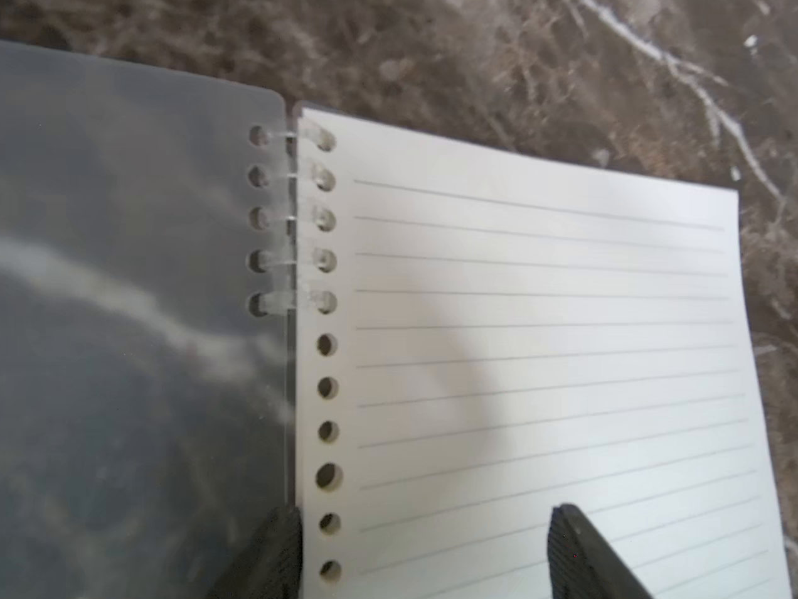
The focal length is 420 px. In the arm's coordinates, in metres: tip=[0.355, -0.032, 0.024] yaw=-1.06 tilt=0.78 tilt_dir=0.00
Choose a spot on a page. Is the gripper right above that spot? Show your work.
Page: at (525, 351)
Going straight down, the gripper lands at: (400, 512)
Error right in the image ≈ 0.041 m
Error up in the image ≈ 0.038 m
Image right, in the arm's axes = (cos(yaw), sin(yaw)) = (cos(-1.06), sin(-1.06)) = (0.489, -0.872)
Image up, in the arm's axes = (-sin(yaw), cos(yaw)) = (0.872, 0.489)
Move = error right × image right + error up × image up = 0.041 × (0.489, -0.872) + 0.038 × (0.872, 0.489) = (0.053, -0.017) m
New position = tip + move = (0.355, -0.032) + (0.053, -0.017) = (0.408, -0.049) m
Distance to move = √(0.053² + (-0.017)²) = 0.056 m
Lined up (within 0.02 m)? 0.056 ≥ 0.02, so no
